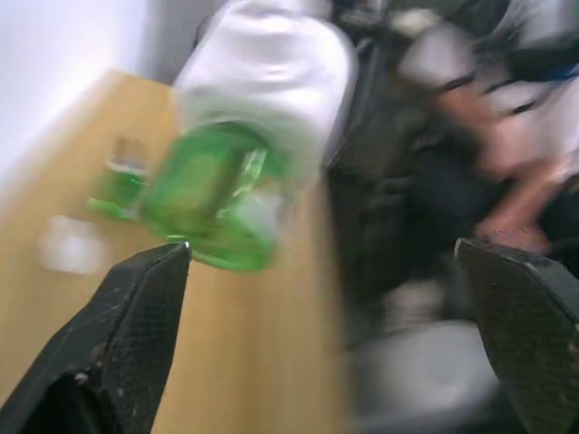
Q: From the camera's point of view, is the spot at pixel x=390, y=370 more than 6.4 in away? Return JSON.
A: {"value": true}
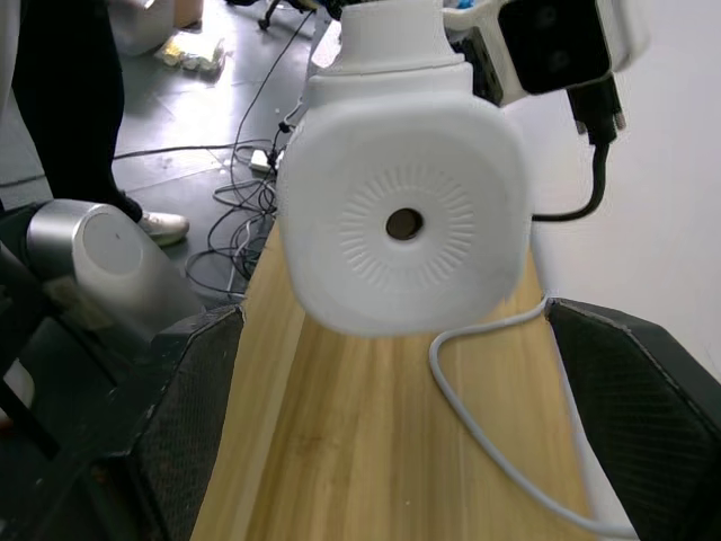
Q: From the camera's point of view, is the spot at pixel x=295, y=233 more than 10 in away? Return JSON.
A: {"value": false}
